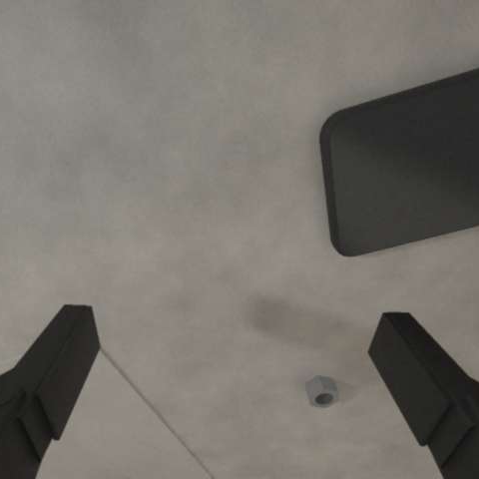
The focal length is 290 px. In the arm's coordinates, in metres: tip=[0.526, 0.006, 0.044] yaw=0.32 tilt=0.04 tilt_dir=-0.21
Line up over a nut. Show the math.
Nut: pixel (320, 387)
Where the gripper would land: (228, 262)
Gap right in the image ≈ 0.065 m
Gap up in the image ≈ -0.092 m
Image right, in the arm's axes = (cos(yaw), sin(yaw)) = (cos(0.32), sin(0.32)) = (0.949, 0.315)
Image up, in the arm's axes = (-sin(yaw), cos(yaw)) = (-0.315, 0.949)
Move = gap right × image right + gap up × image up = 0.065 × (0.949, 0.315) + (-0.092) × (-0.315, 0.949) = (0.091, -0.067) m
New position = tip + move = (0.526, 0.006) + (0.091, -0.067) = (0.617, -0.061) m
Distance to move = √(0.091² + (-0.067)²) = 0.113 m
Lined up already (within 0.02 m)? 0.113 ≥ 0.02, so no
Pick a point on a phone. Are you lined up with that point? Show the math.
Phone: pixel (432, 158)
Where the gripper would land: (228, 262)
Gap right in the image ≈ 0.081 m
Gap up in the image ≈ 0.058 m
Image right, in the arm's axes = (cos(yaw), sin(yaw)) = (cos(0.32), sin(0.32)) = (0.949, 0.315)
Image up, in the arm's axes = (-sin(yaw), cos(yaw)) = (-0.315, 0.949)
Move = gap right × image right + gap up × image up = 0.081 × (0.949, 0.315) + 0.058 × (-0.315, 0.949) = (0.059, 0.081) m
New position = tip + move = (0.526, 0.006) + (0.059, 0.081) = (0.585, 0.087) m
Distance to move = √(0.059² + 0.081²) = 0.100 m
Lined up (within 0.02 m)? 0.100 ≥ 0.02, so no
